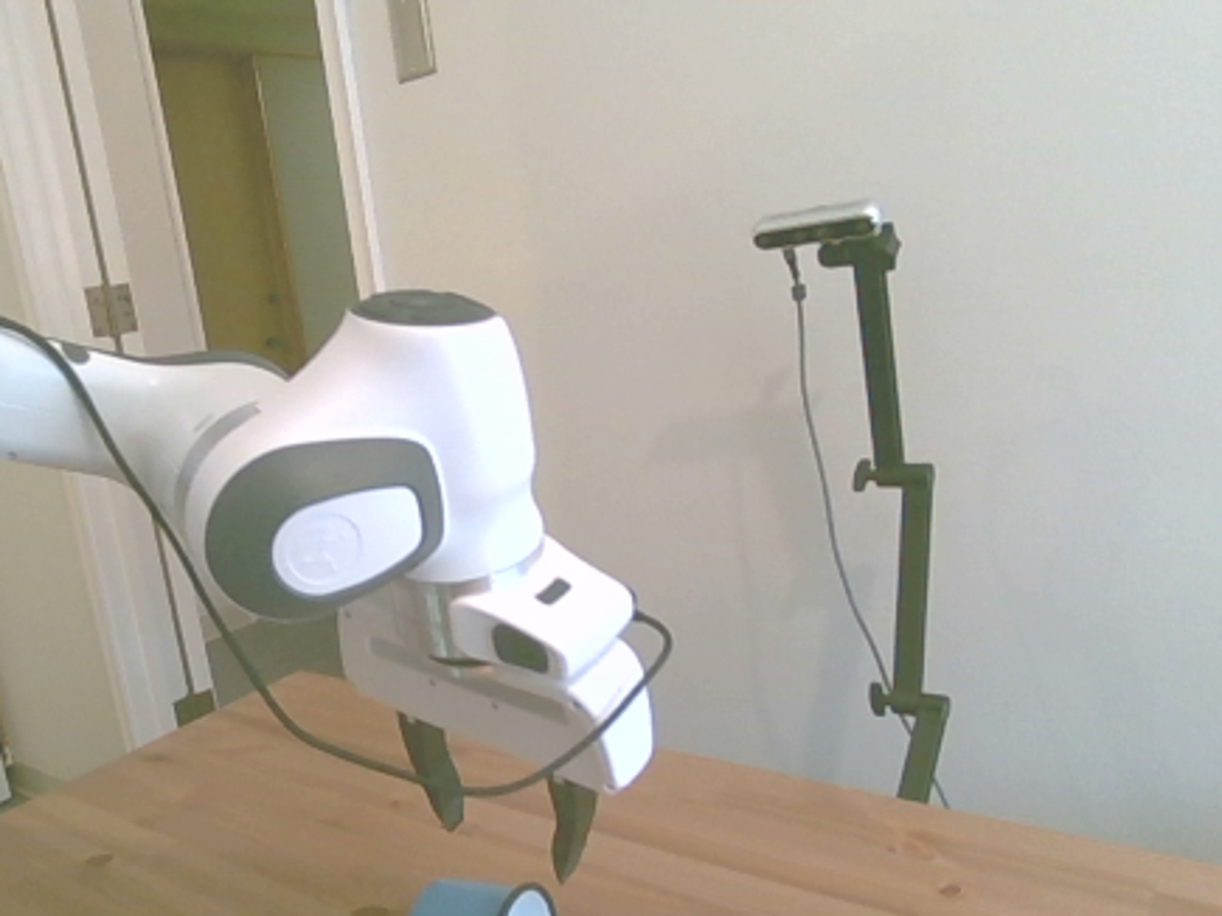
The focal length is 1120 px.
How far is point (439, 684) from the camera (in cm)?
63.3
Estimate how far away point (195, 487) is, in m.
0.505
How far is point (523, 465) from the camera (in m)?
0.541
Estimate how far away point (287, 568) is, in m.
0.487
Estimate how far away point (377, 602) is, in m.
0.637
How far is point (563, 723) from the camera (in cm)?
58.2
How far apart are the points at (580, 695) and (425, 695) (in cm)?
12.4
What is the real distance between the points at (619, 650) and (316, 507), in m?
0.183
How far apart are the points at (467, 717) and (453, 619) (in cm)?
9.2
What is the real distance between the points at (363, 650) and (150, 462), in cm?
17.5
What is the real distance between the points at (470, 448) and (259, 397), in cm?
10.4
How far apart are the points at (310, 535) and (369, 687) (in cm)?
21.4
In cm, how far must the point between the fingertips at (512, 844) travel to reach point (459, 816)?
4.1
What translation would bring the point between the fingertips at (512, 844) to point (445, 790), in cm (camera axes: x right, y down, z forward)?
-4.2, -3.3, 0.2
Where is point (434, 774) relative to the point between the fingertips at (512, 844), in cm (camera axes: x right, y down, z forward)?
-4.9, -4.4, -0.3
